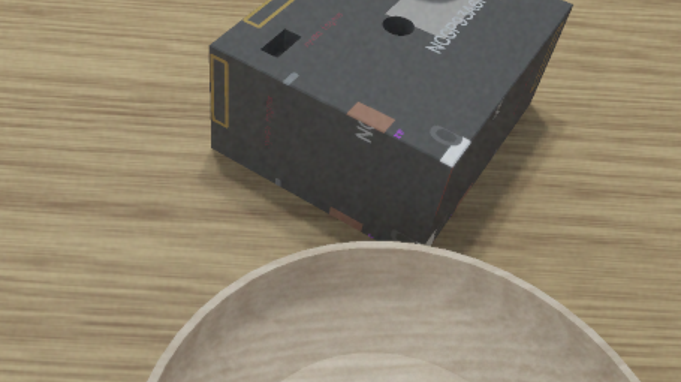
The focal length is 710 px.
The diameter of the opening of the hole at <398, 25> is 13 mm.
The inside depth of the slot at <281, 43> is 9 mm.
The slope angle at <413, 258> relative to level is 79°.
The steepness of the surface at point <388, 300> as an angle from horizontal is 49°.
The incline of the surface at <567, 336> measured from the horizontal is 76°.
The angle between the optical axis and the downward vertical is 42°.
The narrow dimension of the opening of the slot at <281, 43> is 8 mm.
